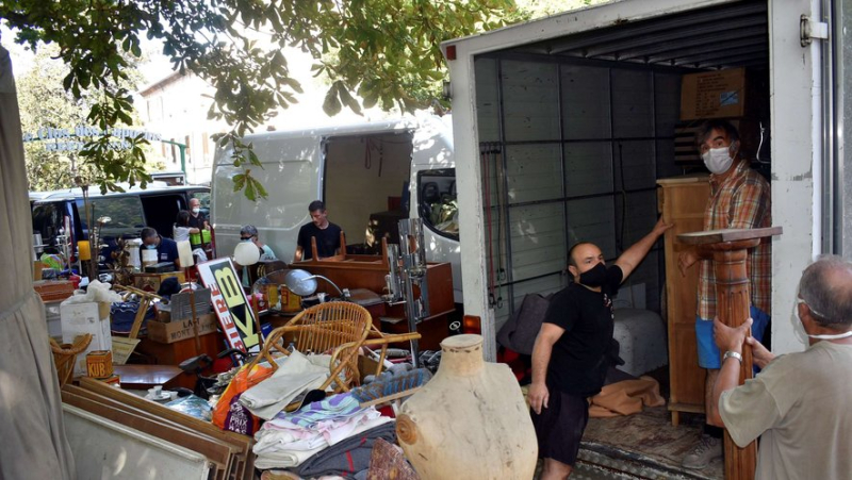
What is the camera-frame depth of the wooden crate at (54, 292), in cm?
631.6
